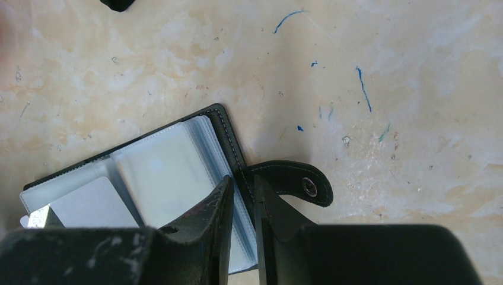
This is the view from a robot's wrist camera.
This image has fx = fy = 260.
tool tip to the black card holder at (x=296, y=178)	2.9 cm
